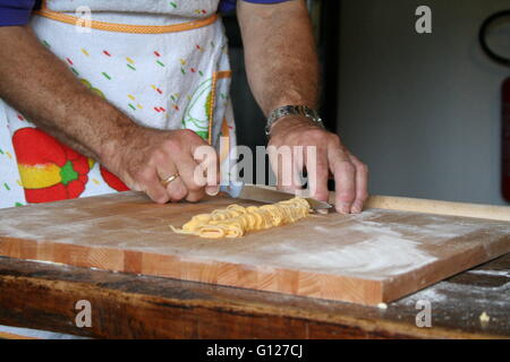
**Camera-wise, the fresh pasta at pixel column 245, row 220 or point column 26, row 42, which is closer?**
the fresh pasta at pixel column 245, row 220

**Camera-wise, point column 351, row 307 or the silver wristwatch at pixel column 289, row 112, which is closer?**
point column 351, row 307

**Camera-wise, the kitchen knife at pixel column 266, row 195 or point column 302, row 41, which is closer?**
the kitchen knife at pixel column 266, row 195

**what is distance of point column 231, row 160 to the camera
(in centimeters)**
around 159.8 cm

